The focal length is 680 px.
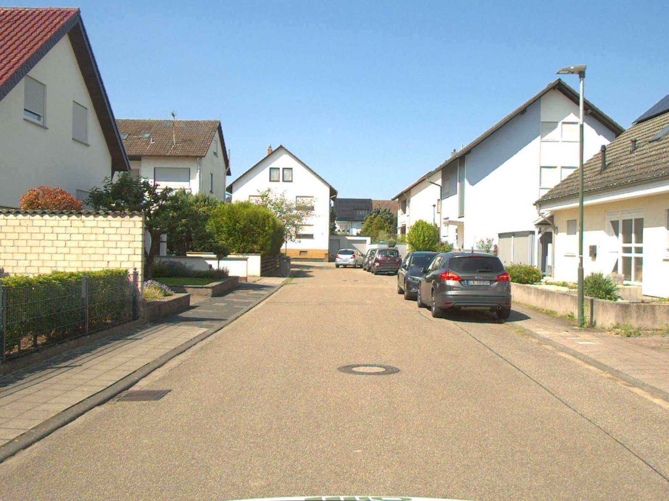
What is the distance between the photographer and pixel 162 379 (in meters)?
8.13

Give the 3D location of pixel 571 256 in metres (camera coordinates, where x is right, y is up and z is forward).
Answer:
(8.84, -0.23, 25.38)

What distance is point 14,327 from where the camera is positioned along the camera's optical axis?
8594mm

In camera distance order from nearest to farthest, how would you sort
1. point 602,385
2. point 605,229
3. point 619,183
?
point 602,385 → point 619,183 → point 605,229

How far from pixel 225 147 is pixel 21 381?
4719cm

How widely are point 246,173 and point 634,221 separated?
53032mm

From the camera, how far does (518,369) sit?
903cm

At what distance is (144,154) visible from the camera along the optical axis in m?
45.5

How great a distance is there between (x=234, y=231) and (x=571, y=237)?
55.1 ft

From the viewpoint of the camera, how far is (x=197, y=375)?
326 inches

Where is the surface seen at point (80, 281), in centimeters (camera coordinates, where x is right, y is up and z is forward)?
(-403, -47, 1064)

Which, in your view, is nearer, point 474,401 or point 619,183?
point 474,401

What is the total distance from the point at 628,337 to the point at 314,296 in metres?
11.1

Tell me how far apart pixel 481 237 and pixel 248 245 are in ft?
51.4

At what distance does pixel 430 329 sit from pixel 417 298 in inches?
337

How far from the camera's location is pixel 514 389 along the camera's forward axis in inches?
301

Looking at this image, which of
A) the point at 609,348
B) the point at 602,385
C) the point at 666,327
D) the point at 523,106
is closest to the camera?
the point at 602,385

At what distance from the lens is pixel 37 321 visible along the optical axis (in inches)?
367

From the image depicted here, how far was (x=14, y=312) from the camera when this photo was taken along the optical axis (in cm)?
864

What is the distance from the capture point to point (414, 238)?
153ft

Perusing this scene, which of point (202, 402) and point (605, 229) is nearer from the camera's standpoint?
point (202, 402)

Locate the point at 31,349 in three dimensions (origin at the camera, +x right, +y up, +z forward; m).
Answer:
(-4.32, -1.34, 9.56)
